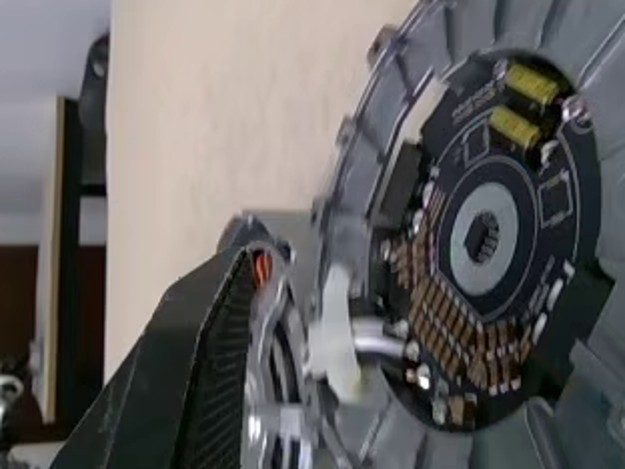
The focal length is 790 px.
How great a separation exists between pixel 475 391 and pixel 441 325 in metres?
0.014

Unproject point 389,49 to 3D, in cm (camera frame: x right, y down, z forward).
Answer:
(1.2, -3.0, 12.3)

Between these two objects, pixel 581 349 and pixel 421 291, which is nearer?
pixel 581 349

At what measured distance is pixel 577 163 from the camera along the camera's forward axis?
8.5 cm

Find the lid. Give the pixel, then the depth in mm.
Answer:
(547, 279), 88 mm

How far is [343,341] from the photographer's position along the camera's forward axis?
127 millimetres

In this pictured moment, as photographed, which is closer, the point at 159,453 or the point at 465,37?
the point at 159,453

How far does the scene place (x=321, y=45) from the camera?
0.721ft

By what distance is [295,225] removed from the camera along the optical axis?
154 millimetres

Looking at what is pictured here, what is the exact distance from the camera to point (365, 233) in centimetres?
12.5

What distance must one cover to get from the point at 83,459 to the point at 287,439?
0.092 meters

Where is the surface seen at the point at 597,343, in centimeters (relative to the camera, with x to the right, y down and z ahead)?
(2.7, 1.0, 7.7)

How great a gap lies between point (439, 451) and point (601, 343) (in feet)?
0.107

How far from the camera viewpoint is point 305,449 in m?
0.151

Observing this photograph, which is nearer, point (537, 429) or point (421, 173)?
point (537, 429)

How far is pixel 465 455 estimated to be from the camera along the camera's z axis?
95 mm

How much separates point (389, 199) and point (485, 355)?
0.033 meters

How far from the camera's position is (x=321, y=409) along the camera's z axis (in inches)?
5.31
